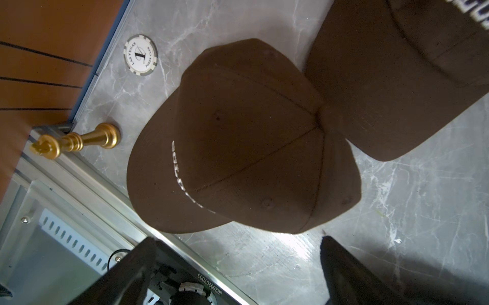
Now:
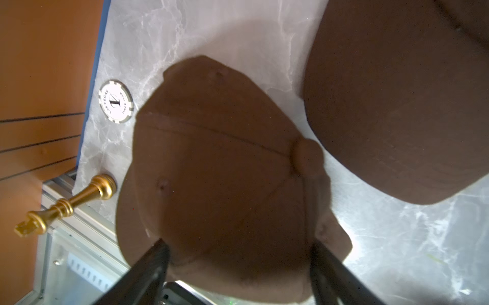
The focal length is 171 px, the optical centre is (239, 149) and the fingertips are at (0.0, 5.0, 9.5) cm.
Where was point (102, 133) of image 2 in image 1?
[118, 83]
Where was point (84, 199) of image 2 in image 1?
[92, 141]
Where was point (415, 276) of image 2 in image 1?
[366, 229]
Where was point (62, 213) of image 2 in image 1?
[73, 146]
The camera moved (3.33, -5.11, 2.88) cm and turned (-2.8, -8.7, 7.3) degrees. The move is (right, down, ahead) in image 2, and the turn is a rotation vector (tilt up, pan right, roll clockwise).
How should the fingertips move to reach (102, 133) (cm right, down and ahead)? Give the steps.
Same point in image 1: (118, 83)
Lens distortion: small
With the camera's turn undone = (118, 83) rotated by (2.8, 8.7, -7.3) degrees = (145, 93)
Parallax in x = 145 − 102 = 43 px
Pixels from centre = 145 − 239 = -94 px
Depth = (focal length × move right − pixels from centre × move ahead) ÷ parallax = (171 × 3.33 − (-94) × 2.88) ÷ 43 = (569.43 − (-270.72)) ÷ 43 = 840.15 ÷ 43 = 19.5 cm
Right of the camera = (x − centre x) × depth ÷ focal length = (102 − 239) × 19.5 ÷ 171 = -15.6 cm
Down from the camera = (y − centre y) × depth ÷ focal length = (133 − 149) × 19.5 ÷ 171 = -1.8 cm
Offset = (right, down, depth) − fingertips = (-15.6, -1.8, 19.5) − (0.0, 5.0, 9.5) = (-15.6, -6.8, 10.0) cm
Between the fingers? no
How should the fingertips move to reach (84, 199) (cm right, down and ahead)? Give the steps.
Same point in image 1: (92, 141)
Lens distortion: small
With the camera's turn undone = (92, 141) rotated by (2.8, 8.7, -7.3) degrees = (132, 149)
Parallax in y = 149 − 199 = -50 px
Pixels from centre = 149 − 149 = 0 px
Depth = (focal length × move down − pixels from centre × move ahead) ÷ parallax = (171 × (-5.11) − 0 × 2.88) ÷ (-50) = (-873.81 − 0) ÷ (-50) = -873.81 ÷ (-50) = 17.5 cm
Right of the camera ≈ -15.8 cm
Down from the camera ≈ 4.9 cm
Offset = (right, down, depth) − fingertips = (-15.8, 4.9, 17.5) − (0.0, 5.0, 9.5) = (-15.8, -0.1, 8.0) cm
Between the fingers? no
